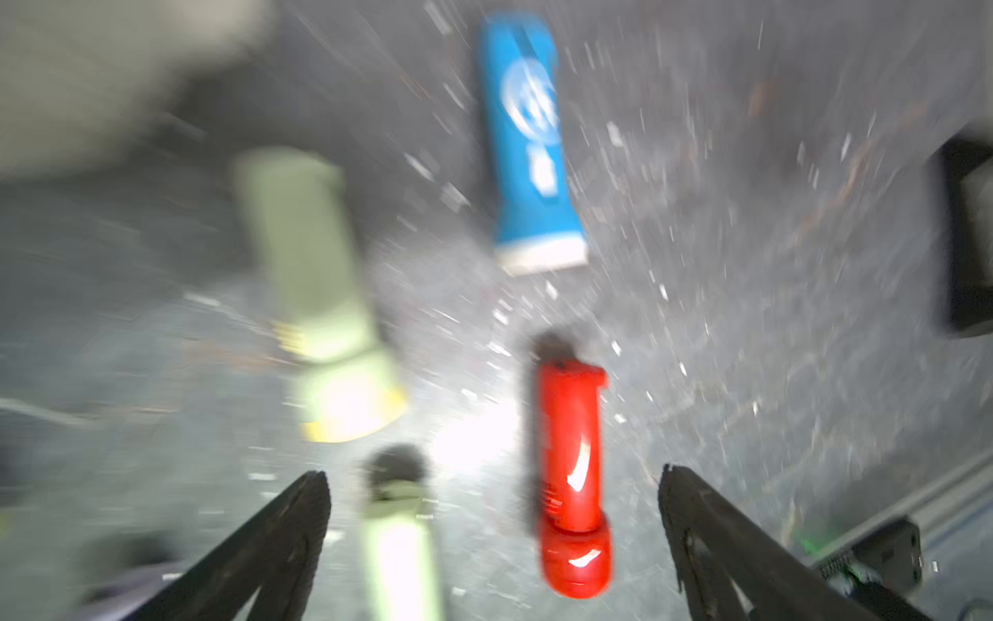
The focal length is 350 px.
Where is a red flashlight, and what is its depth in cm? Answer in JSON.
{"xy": [574, 531], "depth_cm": 20.8}
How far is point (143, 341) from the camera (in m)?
0.175
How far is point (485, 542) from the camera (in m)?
0.229
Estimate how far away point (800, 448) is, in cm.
29.2
